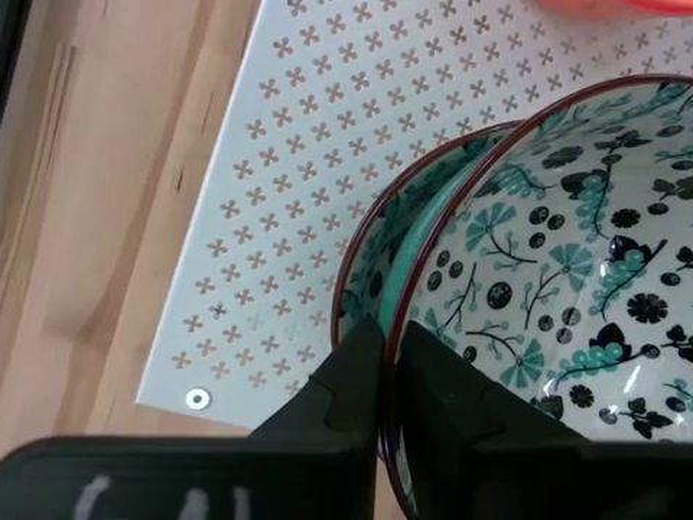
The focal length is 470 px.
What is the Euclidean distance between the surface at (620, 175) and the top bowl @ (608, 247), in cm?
2.6 cm

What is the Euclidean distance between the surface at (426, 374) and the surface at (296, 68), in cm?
14.2 cm

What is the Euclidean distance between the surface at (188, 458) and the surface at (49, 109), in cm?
32.1 cm

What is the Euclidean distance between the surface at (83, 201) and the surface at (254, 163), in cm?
17.4 cm

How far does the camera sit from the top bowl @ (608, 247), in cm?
15.6 cm

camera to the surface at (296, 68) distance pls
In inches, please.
7.1 in

